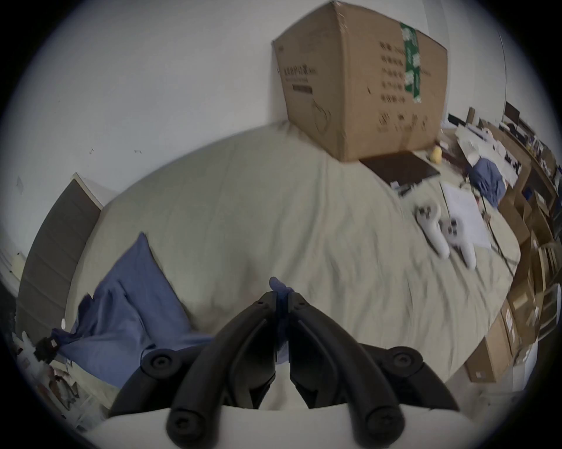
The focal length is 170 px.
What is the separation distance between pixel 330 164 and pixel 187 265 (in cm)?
48.0

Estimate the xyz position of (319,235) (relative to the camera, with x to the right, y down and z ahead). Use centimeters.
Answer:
(7.7, 2.2, 32.3)

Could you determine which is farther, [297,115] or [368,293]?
[297,115]

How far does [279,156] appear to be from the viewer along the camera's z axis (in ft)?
1.820

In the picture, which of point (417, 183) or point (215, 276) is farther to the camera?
point (417, 183)

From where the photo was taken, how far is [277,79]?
0.675 m

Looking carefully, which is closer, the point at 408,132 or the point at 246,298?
the point at 246,298

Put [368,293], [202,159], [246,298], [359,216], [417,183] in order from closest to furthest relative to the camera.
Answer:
[368,293]
[246,298]
[359,216]
[417,183]
[202,159]

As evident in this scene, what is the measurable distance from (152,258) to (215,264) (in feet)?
0.681

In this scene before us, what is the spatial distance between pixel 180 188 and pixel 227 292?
0.477 m

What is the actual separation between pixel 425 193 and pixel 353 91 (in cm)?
33.4

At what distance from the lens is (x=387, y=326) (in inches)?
7.64

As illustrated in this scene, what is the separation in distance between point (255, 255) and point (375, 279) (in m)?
0.226

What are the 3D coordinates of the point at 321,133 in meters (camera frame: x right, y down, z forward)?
(0.148, -0.333, 0.540)

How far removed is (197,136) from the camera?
78.6 centimetres

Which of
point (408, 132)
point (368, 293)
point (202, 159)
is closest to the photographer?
point (368, 293)

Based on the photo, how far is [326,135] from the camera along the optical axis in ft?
1.672

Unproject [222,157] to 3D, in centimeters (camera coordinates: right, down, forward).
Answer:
(-24.9, -28.7, 64.5)

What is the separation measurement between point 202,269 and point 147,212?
0.422 metres

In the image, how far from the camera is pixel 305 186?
424 millimetres

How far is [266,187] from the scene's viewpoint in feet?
1.470

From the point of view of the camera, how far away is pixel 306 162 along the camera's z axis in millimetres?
504

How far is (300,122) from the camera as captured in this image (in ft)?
2.255
